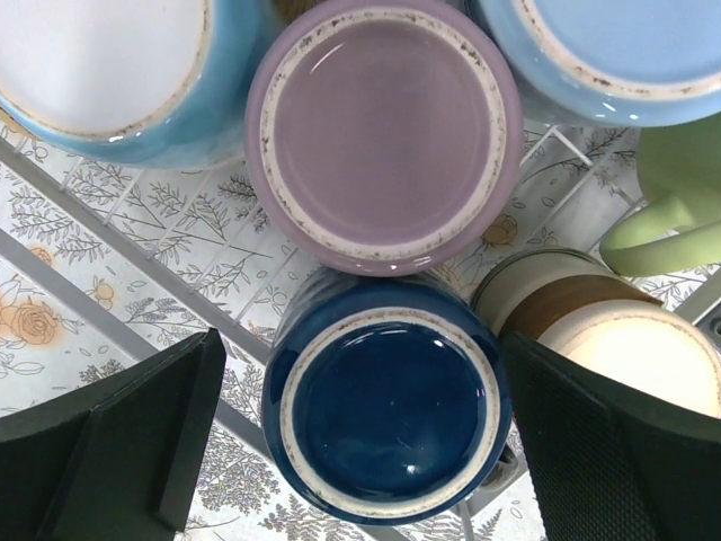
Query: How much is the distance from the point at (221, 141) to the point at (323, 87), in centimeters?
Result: The distance is about 4.9 cm.
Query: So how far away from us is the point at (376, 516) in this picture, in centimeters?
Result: Estimated at 15.5 cm.
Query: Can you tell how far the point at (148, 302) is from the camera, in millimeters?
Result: The camera is 292 mm from the point at (148, 302).
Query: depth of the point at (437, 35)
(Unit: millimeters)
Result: Its depth is about 131 mm.
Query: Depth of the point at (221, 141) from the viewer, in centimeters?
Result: Approximately 16.6 cm.
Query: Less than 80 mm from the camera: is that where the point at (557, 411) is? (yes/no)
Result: No
